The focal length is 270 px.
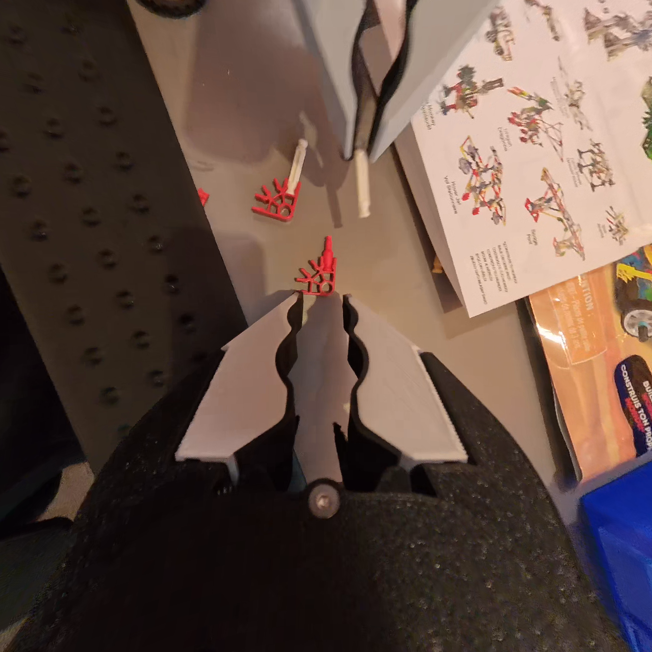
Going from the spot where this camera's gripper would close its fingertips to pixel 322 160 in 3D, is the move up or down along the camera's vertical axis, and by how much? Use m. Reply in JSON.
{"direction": "up", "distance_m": 0.087}

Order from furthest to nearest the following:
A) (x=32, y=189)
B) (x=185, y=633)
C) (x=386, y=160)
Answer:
(x=386, y=160), (x=32, y=189), (x=185, y=633)

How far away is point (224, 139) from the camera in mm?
161

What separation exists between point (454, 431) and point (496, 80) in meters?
0.202

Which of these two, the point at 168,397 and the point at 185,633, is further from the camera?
the point at 168,397

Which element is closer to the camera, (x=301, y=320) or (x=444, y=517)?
(x=444, y=517)

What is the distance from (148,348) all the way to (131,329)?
0.041 feet

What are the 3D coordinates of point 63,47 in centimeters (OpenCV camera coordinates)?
(-12.5, -13.3, 13.0)

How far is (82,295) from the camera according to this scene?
0.136m

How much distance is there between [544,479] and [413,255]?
7.35 inches

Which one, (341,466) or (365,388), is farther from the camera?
(341,466)

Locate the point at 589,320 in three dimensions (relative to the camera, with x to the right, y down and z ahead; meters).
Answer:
(0.171, -0.003, 0.178)

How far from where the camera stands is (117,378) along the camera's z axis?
0.458 feet

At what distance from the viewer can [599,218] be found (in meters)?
0.171

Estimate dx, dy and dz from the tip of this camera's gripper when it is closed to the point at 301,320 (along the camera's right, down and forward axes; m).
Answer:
(-0.013, 0.012, -0.016)

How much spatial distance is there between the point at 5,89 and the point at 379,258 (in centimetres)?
20.2

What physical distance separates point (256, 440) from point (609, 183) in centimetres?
25.6

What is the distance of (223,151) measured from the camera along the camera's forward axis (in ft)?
0.528

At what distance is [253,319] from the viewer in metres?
0.167

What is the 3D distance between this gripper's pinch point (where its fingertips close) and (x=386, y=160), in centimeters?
10.1

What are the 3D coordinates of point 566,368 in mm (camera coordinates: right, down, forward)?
(156, 28, 178)

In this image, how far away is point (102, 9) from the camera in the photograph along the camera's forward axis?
134 millimetres

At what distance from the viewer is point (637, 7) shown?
18.5cm

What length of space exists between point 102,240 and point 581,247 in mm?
272

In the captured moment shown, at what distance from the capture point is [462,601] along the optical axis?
0.040 metres

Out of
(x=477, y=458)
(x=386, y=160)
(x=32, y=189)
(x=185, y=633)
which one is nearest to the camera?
(x=185, y=633)

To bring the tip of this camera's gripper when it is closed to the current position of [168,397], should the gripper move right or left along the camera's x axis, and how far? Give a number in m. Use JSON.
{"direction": "left", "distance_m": 0.044}
